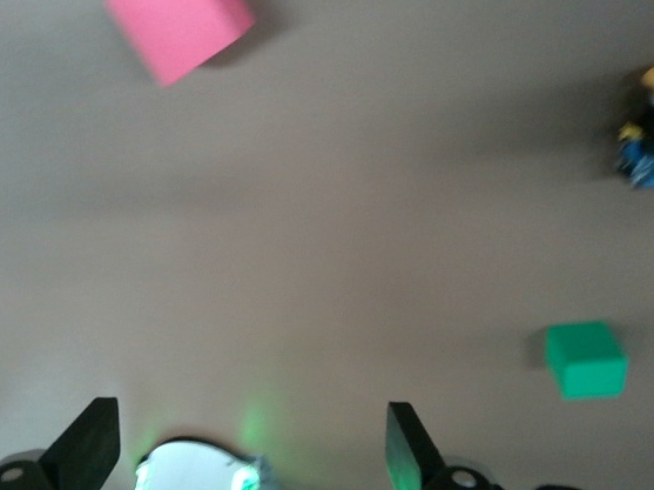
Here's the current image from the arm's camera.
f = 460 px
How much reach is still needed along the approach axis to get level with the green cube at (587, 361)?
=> About 0.236 m
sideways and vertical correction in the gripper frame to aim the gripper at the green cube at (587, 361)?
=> Right 0.283 m and down 0.054 m
